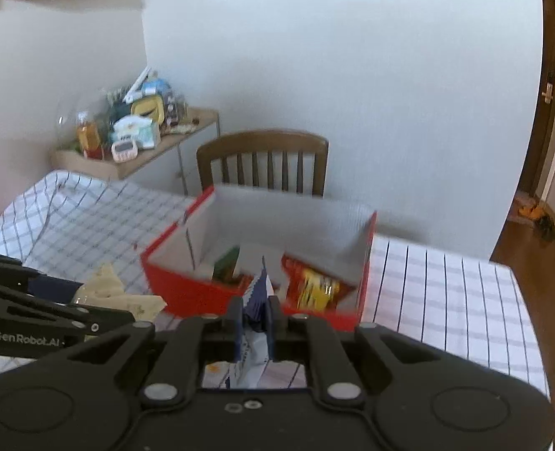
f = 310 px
Find the distance between pixel (254, 158) and the camera. I need it in millimeters.

Approximately 1079 millimeters.

200 millimeters: is pixel (409, 346) farther than that from the camera?

no

Give me the depth of pixel (394, 197). I need it in millimeters.

Roughly 1208 millimeters from the viewpoint.

What's the distance to pixel (340, 225) from the camera position (millimeters)?

Roughly 488 millimeters from the viewpoint.

Checking: how far is pixel (443, 82) from my camera right now (millimeters)?

Roughly 893 millimeters from the viewpoint.

From where the camera stands, is pixel (402, 34) or pixel (108, 88) closer?

That's pixel (402, 34).

